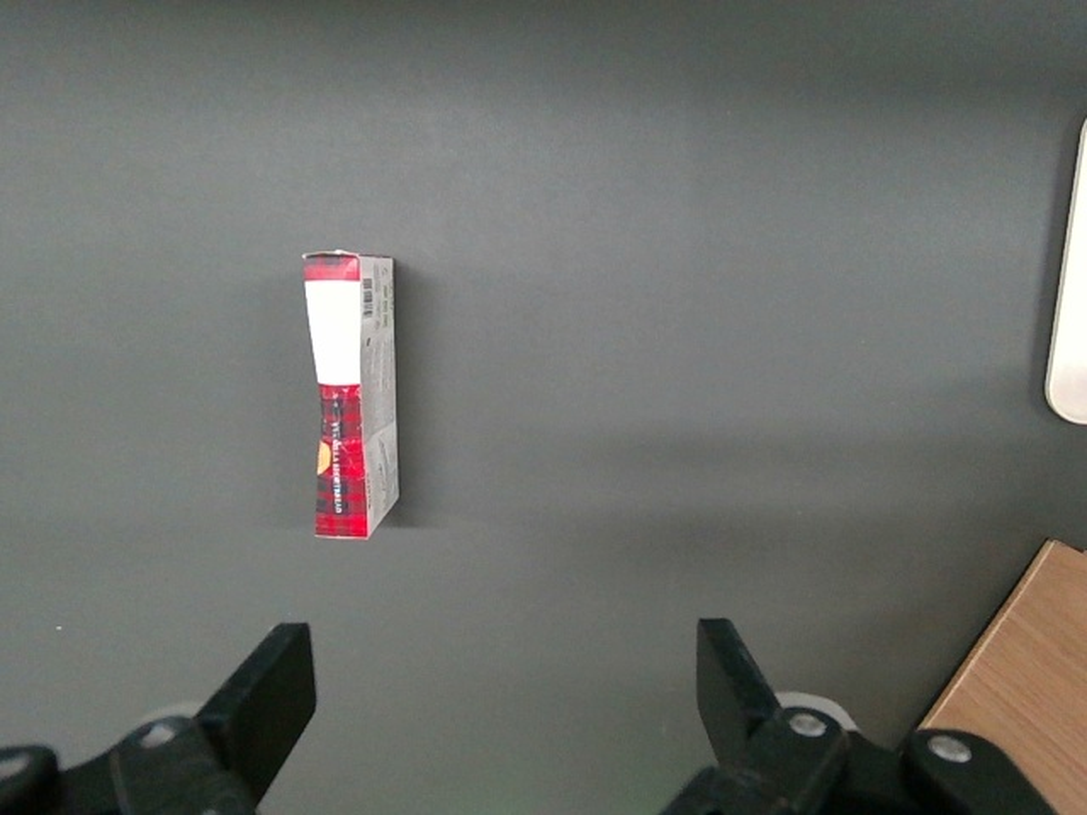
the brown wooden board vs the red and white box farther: The brown wooden board
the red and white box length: 20.8 cm
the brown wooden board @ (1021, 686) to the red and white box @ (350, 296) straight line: 62.5 cm
